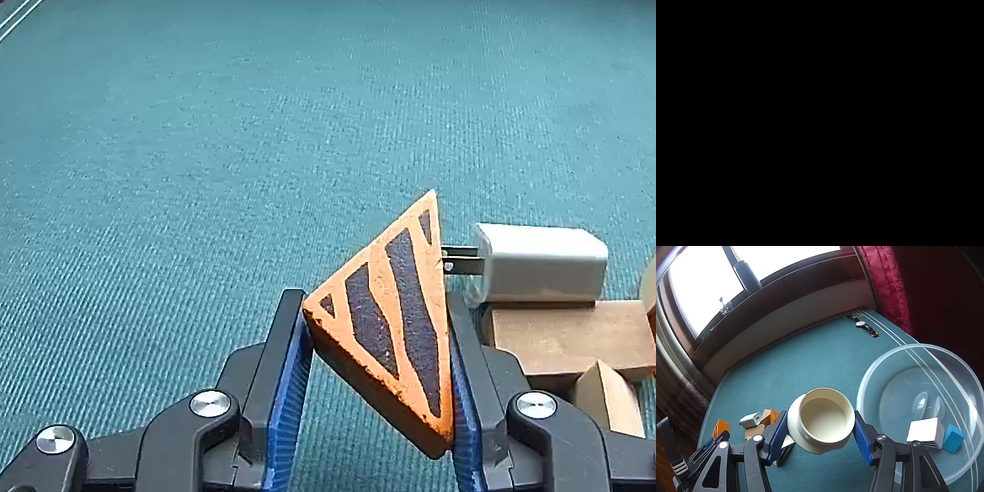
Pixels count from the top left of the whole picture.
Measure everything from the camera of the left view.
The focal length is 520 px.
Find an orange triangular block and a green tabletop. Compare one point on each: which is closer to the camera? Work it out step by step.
Orange triangular block: pixel (390, 333), depth ≈ 9.9 cm
Green tabletop: pixel (201, 123), depth ≈ 24.2 cm
Depths: 9.9 < 24.2
Answer: orange triangular block
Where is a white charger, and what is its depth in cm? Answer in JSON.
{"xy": [541, 262], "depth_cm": 15.9}
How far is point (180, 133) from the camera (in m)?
0.237
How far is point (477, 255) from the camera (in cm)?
17.5
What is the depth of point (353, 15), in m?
0.320
